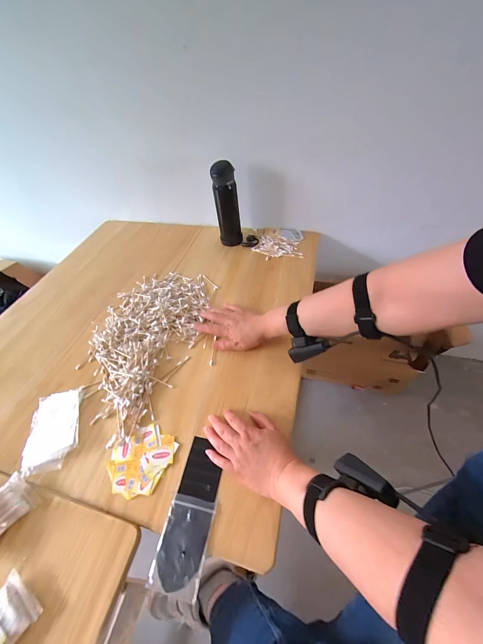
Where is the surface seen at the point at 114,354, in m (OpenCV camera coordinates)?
(-0.269, 0.069, 0.544)

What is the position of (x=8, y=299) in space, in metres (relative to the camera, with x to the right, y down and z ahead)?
(-1.273, -0.124, 1.402)

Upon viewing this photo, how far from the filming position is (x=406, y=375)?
0.93m

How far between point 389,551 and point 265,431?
0.691 ft

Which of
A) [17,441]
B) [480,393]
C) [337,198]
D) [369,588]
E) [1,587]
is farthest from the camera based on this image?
[480,393]

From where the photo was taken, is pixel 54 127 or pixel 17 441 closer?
pixel 17 441

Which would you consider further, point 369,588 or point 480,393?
point 480,393

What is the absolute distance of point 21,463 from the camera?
0.43 meters

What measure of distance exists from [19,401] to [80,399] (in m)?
0.13

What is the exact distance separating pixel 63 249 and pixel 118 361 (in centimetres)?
113.2

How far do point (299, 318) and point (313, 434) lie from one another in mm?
664

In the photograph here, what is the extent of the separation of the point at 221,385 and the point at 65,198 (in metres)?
1.10

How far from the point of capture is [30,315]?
67.2cm

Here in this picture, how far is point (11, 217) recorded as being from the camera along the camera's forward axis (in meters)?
1.16

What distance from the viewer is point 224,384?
19.78 inches

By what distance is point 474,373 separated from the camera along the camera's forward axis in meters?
1.02

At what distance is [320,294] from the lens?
16.90 inches

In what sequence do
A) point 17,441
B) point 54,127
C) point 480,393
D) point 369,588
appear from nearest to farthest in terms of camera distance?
point 369,588 < point 17,441 < point 54,127 < point 480,393

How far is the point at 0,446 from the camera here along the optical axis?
0.46 m

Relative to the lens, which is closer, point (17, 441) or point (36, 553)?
point (36, 553)

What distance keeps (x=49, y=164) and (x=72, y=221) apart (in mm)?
280

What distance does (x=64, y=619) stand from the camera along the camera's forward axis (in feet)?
1.01

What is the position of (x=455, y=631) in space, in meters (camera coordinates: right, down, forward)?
(0.124, 0.179, 0.149)
